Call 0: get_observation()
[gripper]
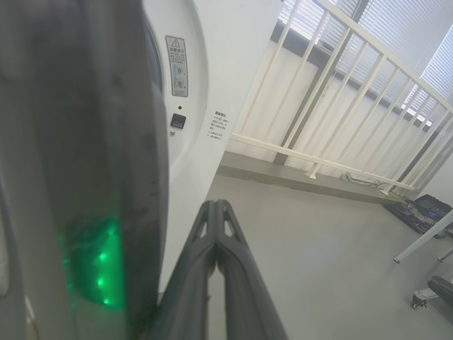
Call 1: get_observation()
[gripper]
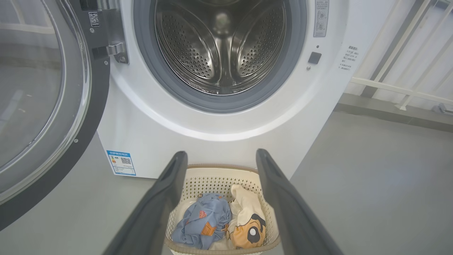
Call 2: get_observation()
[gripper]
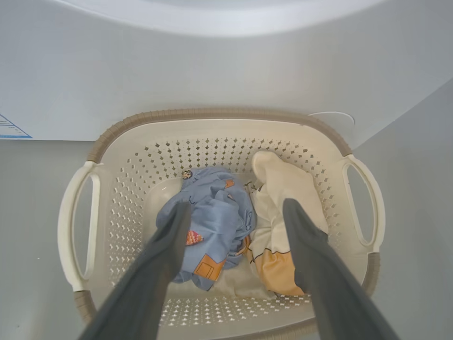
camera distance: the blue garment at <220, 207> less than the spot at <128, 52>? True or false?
False.

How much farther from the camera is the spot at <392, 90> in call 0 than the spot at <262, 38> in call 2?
4.1 ft.

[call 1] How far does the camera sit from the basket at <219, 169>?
About 1.7 ft.

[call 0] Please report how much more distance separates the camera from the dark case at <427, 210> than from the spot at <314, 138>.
About 1.3 ft.

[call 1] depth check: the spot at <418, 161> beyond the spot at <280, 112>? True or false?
True.

